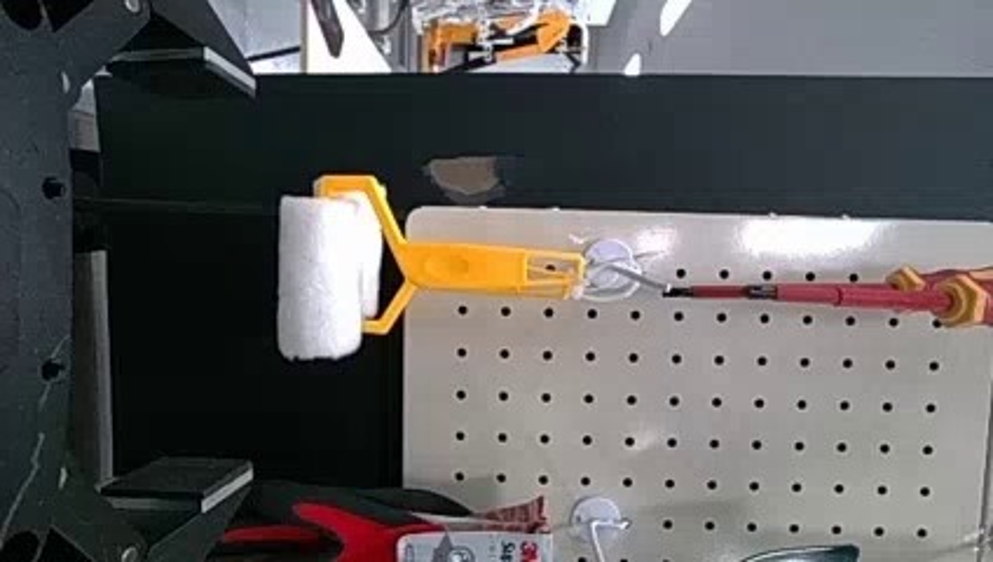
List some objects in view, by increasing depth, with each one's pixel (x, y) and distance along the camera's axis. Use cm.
1. red screwdriver: [961, 298]; 23.6 cm
2. yellow paint roller: [324, 237]; 25.0 cm
3. white hook: [612, 263]; 33.4 cm
4. white pegboard: [724, 432]; 34.6 cm
5. white hook: [593, 518]; 34.8 cm
6. red black glove: [277, 521]; 35.2 cm

